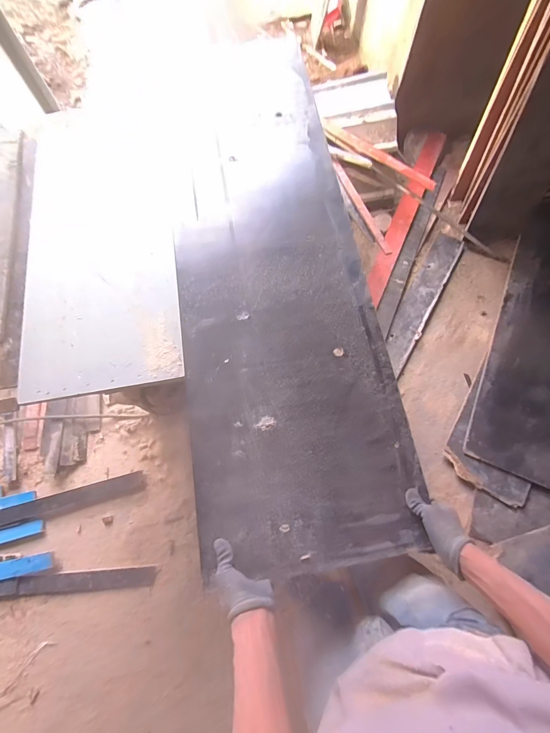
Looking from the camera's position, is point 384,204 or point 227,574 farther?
point 384,204

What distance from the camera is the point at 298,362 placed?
2.320ft

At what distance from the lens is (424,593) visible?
58.0cm

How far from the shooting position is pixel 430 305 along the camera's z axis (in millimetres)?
1652

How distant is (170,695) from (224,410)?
1388mm

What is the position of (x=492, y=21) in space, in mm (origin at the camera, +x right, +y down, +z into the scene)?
(882, -1395, 1316)

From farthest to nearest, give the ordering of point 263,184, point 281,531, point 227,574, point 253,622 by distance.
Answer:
point 263,184, point 281,531, point 227,574, point 253,622

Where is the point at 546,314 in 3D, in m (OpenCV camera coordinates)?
(1.374, -0.266, 1.650)

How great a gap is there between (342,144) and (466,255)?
0.854 meters

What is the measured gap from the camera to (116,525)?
4.684 feet

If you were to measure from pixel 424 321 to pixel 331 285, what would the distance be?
1072 millimetres

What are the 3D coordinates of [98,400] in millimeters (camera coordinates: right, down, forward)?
(-834, 160, 1541)

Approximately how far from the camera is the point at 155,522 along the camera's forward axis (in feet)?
4.769

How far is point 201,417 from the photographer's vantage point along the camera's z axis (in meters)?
0.673

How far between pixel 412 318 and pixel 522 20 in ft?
3.811

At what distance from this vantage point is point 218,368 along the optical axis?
704 mm

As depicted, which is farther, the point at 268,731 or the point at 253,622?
the point at 253,622

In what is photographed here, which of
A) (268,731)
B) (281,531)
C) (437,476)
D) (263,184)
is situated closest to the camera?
(268,731)

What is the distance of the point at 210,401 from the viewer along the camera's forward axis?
68.3 cm

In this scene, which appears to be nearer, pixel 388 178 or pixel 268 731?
pixel 268 731

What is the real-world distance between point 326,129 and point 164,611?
7.573ft

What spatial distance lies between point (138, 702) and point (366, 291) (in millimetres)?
1751

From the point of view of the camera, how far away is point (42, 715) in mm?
1252
